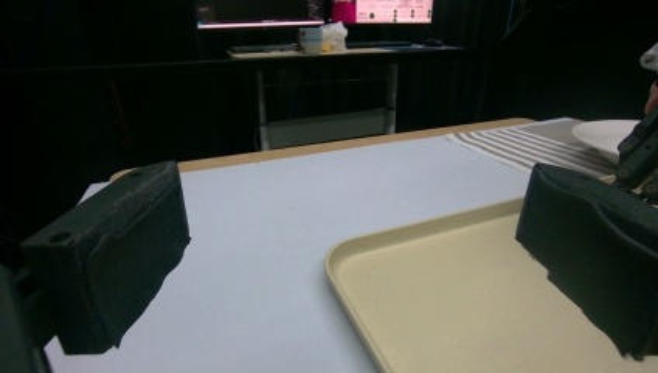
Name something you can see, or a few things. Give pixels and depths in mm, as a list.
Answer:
- tray (467,297): 219 mm

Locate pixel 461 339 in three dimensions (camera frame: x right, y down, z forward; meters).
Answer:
(0.076, 0.087, 0.189)

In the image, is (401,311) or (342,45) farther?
(342,45)

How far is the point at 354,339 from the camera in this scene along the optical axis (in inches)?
7.64

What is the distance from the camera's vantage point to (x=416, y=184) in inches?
15.19

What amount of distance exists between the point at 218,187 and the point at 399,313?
0.839 feet

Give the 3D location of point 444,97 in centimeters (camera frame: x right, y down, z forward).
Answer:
(70.9, -53.5, 202.7)

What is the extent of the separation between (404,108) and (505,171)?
65.09 inches

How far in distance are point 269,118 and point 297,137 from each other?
0.17m

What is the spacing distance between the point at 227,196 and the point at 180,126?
1439mm

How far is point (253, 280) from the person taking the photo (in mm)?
241

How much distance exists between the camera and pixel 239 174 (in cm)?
41.8

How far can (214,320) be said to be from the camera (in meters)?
0.21

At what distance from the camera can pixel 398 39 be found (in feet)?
5.96

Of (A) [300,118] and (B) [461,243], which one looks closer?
(B) [461,243]

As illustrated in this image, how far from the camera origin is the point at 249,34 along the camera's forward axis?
153.6cm

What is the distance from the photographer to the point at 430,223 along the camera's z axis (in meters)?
0.28

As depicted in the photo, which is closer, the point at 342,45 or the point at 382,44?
the point at 342,45
